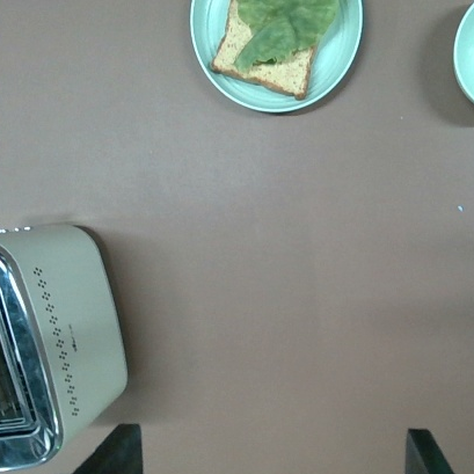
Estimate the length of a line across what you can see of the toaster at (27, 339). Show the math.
Actual span: about 26.5 cm
Edge pixels: (27, 226), (27, 467)
Span in pixels = 467 - 226 = 241 px
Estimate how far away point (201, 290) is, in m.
0.60
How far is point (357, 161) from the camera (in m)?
0.56
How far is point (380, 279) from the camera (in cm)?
58.0
